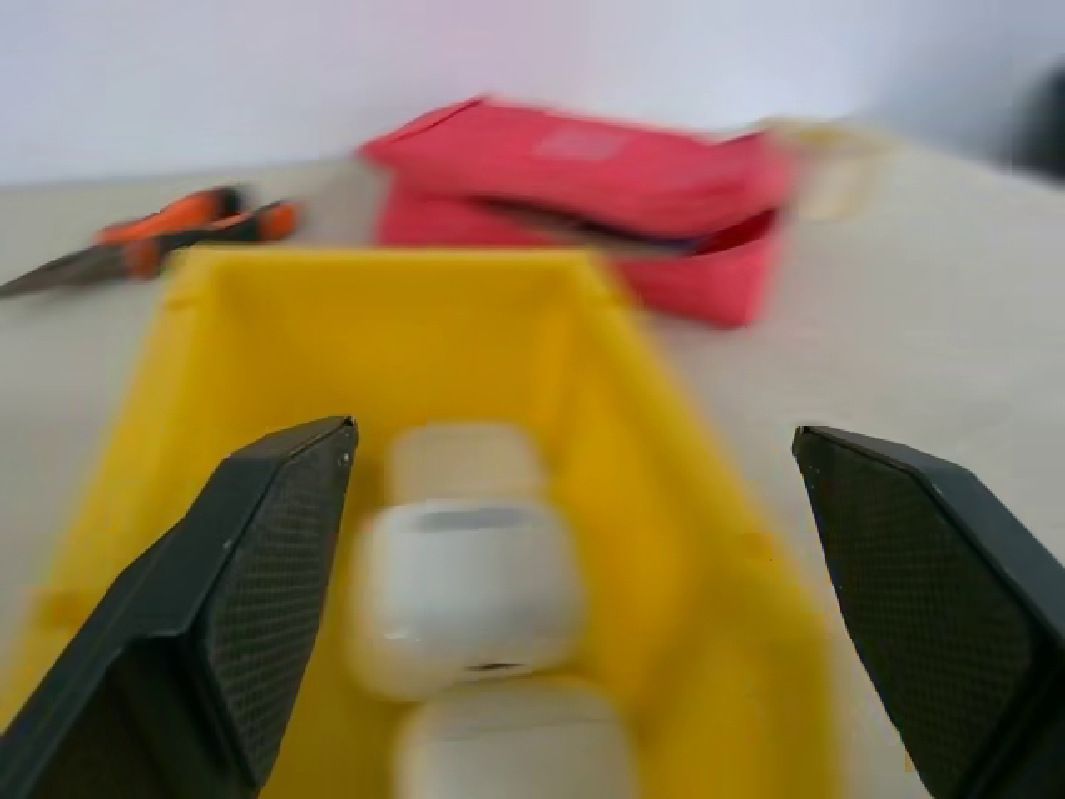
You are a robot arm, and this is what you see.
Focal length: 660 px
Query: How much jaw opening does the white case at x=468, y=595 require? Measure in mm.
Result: 60 millimetres
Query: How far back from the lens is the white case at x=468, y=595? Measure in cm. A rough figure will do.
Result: 17 centimetres
